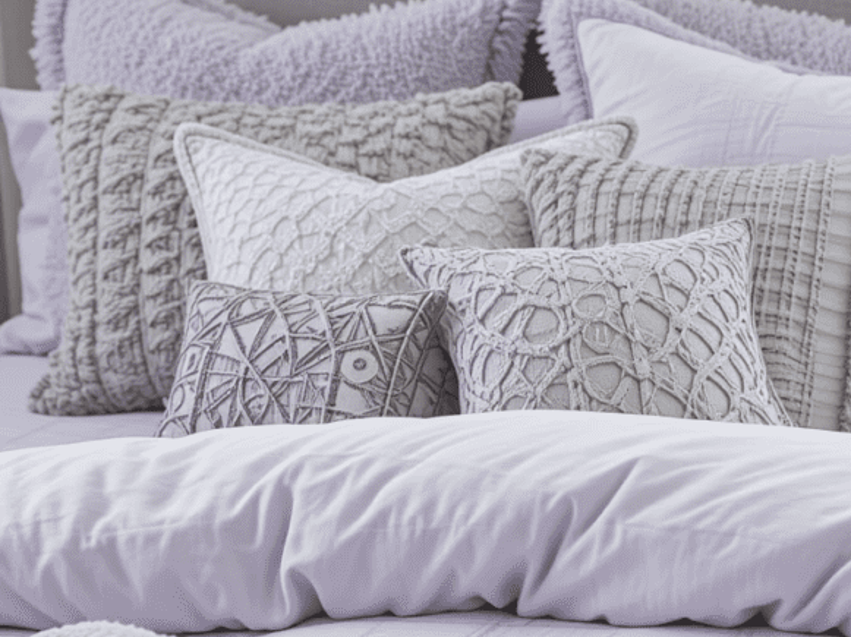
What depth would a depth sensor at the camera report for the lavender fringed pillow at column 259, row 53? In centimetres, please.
277 cm

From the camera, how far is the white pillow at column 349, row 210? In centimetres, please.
243 cm

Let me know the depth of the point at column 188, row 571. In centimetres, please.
195 cm

